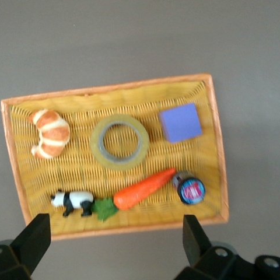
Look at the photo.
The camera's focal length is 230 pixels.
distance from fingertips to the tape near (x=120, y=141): 32.6 cm
